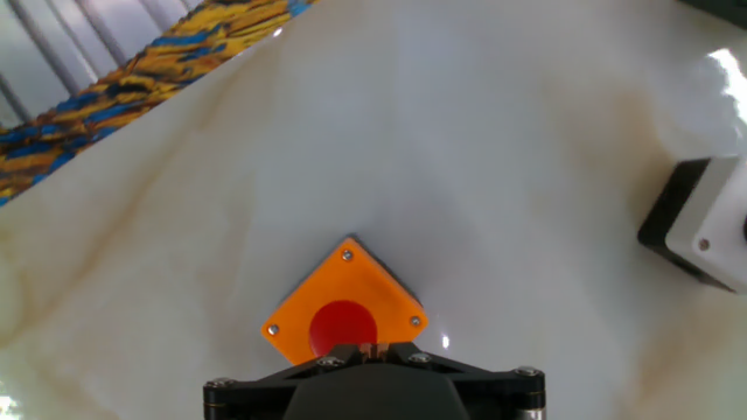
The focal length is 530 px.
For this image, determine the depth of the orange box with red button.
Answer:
around 323 millimetres
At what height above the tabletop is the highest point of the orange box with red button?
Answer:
around 88 millimetres
